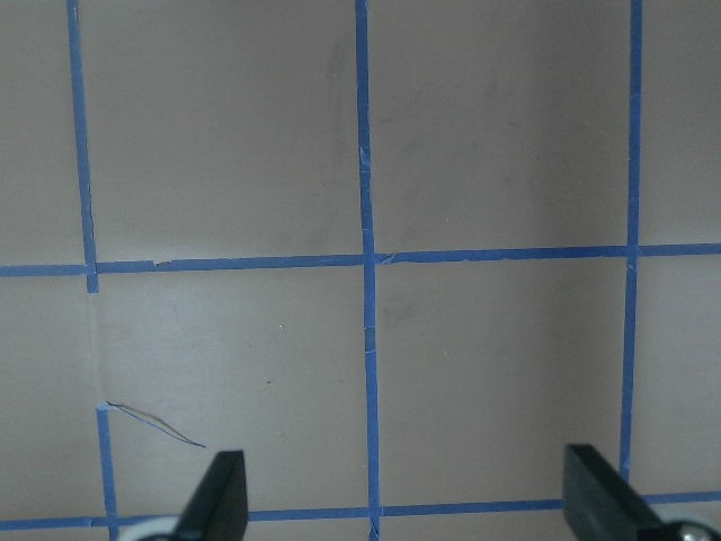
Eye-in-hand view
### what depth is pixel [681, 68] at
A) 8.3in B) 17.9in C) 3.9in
B

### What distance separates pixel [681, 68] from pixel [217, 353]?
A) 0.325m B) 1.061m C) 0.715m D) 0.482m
D

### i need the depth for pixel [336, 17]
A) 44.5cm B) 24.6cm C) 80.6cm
A

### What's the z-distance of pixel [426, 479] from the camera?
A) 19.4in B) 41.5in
A

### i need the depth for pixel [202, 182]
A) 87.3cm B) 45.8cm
B

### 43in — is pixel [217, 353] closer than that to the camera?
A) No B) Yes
B

